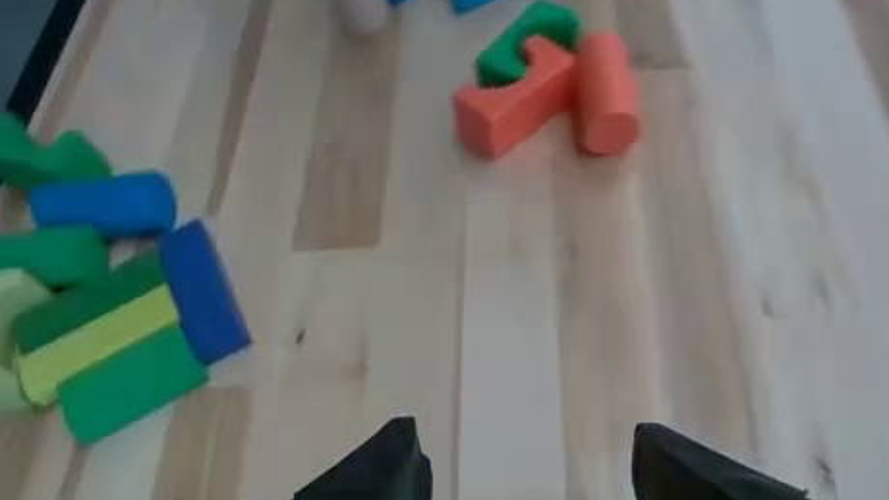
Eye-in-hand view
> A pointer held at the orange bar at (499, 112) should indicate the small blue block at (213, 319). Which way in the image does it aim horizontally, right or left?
Left
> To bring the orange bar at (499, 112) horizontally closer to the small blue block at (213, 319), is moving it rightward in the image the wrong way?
Yes
